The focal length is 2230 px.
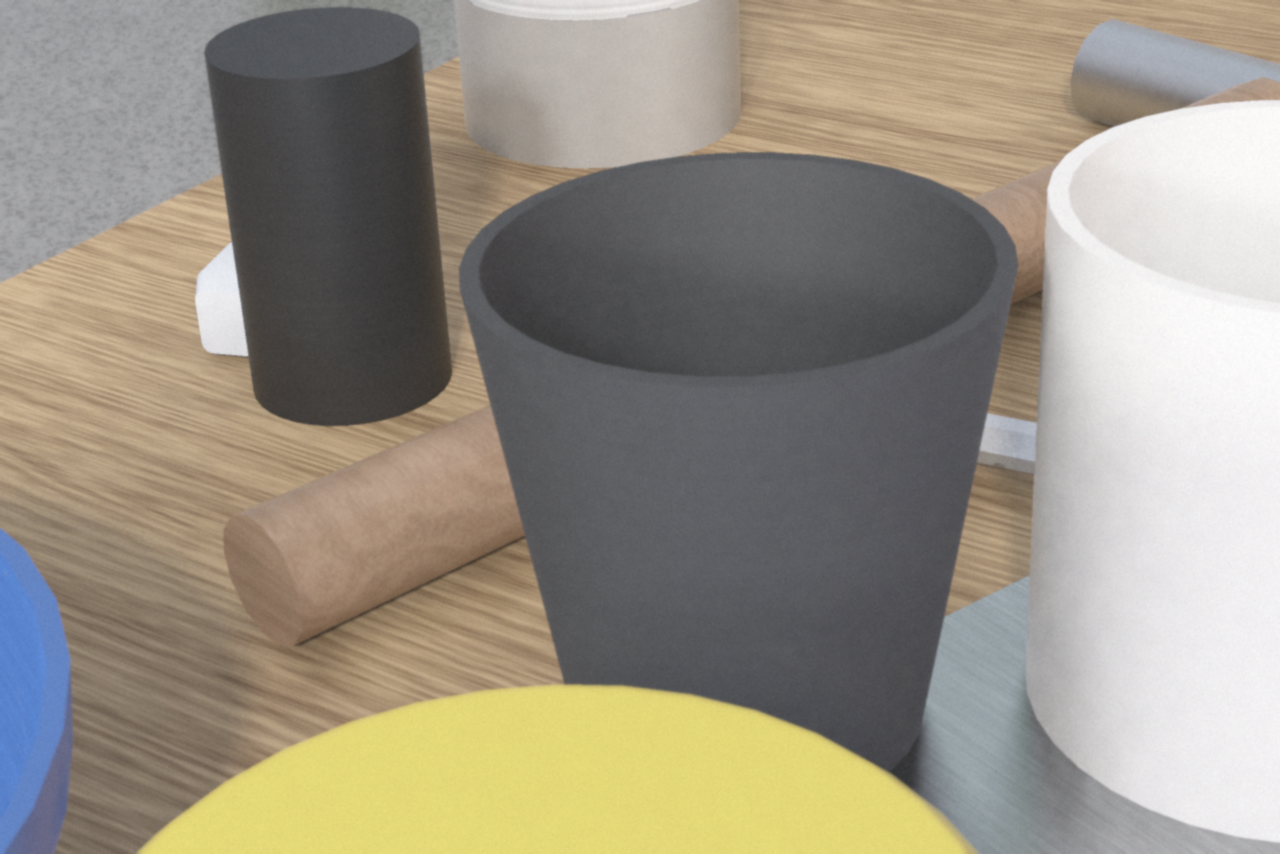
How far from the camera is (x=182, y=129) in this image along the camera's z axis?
2.33 m

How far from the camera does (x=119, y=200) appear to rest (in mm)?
2173

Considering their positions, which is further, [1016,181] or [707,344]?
[1016,181]

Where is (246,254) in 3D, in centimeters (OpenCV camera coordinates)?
(-8.0, -3.5, 45.2)

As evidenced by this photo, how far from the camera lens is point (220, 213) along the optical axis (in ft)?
1.85

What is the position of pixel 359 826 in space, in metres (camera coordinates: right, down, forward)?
(-0.021, 0.030, 0.169)

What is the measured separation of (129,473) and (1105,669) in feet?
0.69

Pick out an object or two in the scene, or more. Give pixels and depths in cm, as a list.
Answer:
- cup (746, 481): 30.2 cm

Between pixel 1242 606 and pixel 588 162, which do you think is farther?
pixel 588 162

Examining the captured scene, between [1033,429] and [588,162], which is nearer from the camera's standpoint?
[1033,429]

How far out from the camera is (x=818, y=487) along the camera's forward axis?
30.5 centimetres

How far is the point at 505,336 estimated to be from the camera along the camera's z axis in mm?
309

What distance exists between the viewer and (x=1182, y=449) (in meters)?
0.31

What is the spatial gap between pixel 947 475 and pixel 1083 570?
0.099 ft

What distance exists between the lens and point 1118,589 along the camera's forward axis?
0.33 m

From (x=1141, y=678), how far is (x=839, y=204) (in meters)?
0.09

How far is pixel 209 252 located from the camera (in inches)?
21.42

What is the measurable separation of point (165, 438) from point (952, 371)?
21.1 cm
